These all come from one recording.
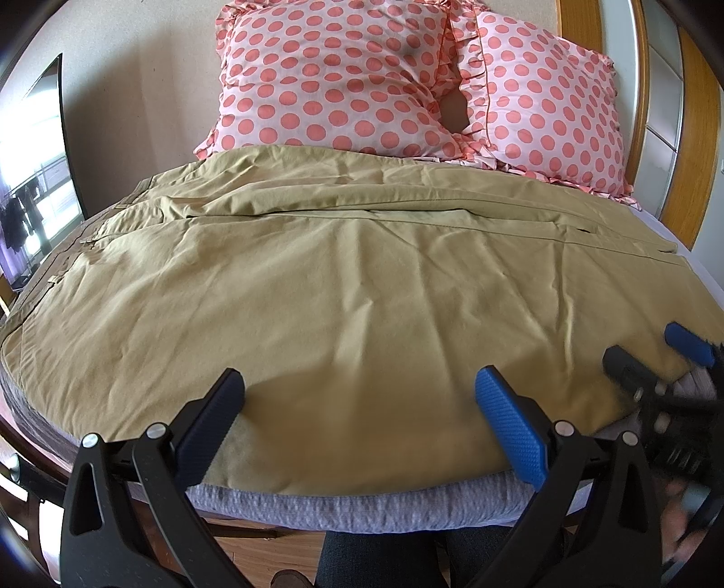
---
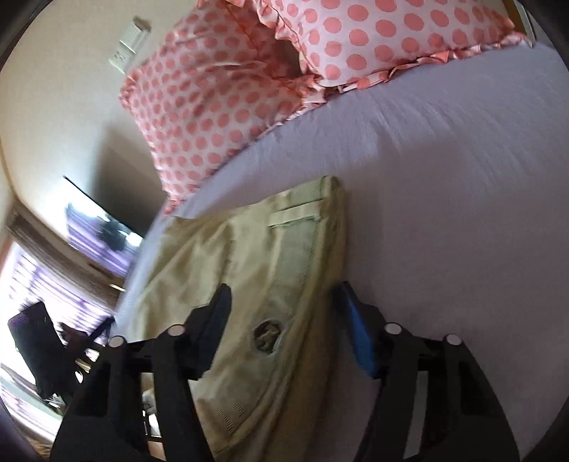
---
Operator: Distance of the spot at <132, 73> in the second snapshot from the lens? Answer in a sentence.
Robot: From the lens, the spot at <132, 73> in the second snapshot is about 41.9 cm away.
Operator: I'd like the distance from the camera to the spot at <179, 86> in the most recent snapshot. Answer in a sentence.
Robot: Looking through the camera, the spot at <179, 86> in the most recent snapshot is about 38.6 cm away.
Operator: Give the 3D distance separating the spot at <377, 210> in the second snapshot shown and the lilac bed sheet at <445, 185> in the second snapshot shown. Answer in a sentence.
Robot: Measured in 3D, the distance from the spot at <377, 210> in the second snapshot shown to the lilac bed sheet at <445, 185> in the second snapshot shown is 5.4 cm.
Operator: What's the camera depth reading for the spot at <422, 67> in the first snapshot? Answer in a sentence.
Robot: The image puts the spot at <422, 67> in the first snapshot at a depth of 38.9 cm.
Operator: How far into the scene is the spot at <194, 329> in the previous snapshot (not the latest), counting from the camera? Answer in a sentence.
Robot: Relative to the camera, the spot at <194, 329> in the previous snapshot (not the latest) sits at a depth of 14.0 cm.
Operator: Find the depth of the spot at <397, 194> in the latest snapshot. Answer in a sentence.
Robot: The z-distance from the camera to the spot at <397, 194> in the latest snapshot is 13.9 cm.
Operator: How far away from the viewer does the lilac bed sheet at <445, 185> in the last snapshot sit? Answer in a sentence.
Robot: The range from the camera to the lilac bed sheet at <445, 185> in the last snapshot is 11.6 cm.
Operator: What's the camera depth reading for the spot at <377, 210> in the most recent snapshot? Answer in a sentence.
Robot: Along the camera's viewing axis, the spot at <377, 210> in the most recent snapshot is 14.5 cm out.
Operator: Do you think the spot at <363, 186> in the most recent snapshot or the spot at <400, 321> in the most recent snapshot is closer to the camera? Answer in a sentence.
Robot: Between the spot at <363, 186> in the most recent snapshot and the spot at <400, 321> in the most recent snapshot, the one closer to the camera is the spot at <400, 321> in the most recent snapshot.
